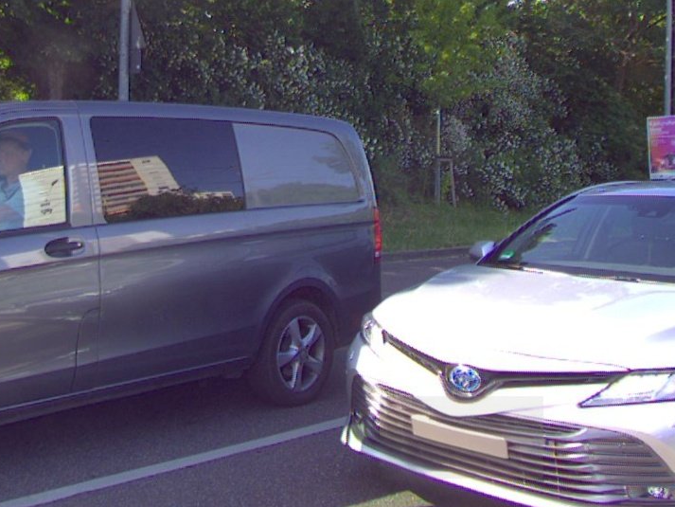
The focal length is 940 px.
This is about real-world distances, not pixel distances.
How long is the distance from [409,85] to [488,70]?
10.4ft

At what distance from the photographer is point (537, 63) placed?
3230 centimetres

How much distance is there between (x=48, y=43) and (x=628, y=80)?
76.1 feet

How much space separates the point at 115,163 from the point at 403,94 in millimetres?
20671

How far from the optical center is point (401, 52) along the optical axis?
26.6 metres

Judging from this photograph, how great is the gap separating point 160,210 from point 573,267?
7.09ft

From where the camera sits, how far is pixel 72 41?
14283mm

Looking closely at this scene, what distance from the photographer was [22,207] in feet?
15.6

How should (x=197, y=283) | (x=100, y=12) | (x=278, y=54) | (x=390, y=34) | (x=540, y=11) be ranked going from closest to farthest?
(x=197, y=283), (x=100, y=12), (x=278, y=54), (x=390, y=34), (x=540, y=11)

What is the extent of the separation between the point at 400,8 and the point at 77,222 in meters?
25.6

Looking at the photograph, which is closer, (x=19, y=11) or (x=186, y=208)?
(x=186, y=208)

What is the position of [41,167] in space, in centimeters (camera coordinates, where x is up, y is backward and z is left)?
(45, -507, 165)

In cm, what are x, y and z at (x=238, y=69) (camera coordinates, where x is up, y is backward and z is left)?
(406, -2141, 226)

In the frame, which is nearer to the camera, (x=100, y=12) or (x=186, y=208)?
(x=186, y=208)

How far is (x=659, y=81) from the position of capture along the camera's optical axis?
32.1 m

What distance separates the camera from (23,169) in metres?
4.91

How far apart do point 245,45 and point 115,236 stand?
16322mm

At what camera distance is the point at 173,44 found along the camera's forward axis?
19164 mm

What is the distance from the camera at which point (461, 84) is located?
77.5 feet

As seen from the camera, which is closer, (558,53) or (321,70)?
(321,70)

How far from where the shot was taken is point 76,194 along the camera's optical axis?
4738 millimetres

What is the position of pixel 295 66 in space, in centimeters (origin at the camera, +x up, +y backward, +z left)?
(412, -2160, 96)

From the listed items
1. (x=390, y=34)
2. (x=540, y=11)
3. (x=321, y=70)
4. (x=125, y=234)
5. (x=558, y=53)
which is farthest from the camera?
(x=558, y=53)
